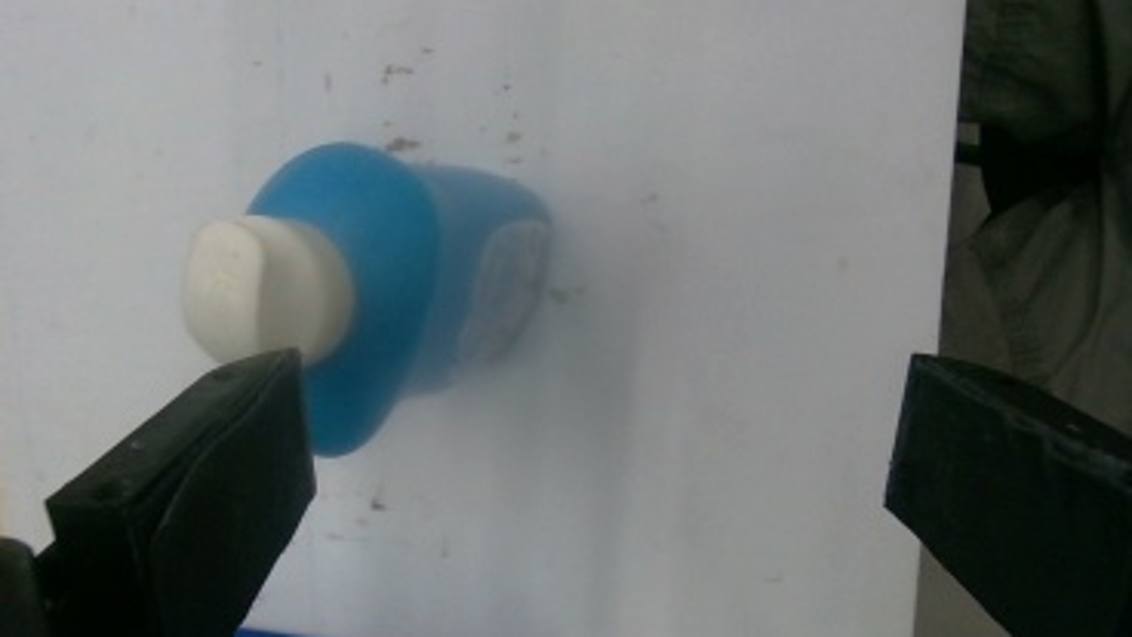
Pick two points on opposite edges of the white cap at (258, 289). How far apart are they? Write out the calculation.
True size ≈ 3.1 cm
Edges: (186, 289), (352, 289)
Size in pixels = 352 - 186 = 166 px
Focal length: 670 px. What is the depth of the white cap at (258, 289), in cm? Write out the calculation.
Distance = focal length × true size / size in pixels = 670 × 3.1 / 166 = 12.5 cm
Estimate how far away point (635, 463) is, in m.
0.316
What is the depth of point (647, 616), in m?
0.324
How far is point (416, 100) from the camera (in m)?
0.314
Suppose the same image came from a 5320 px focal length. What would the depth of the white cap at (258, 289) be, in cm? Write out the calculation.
Distance = focal length × true size / size in pixels = 5320 × 3.1 / 166 = 99.3 cm
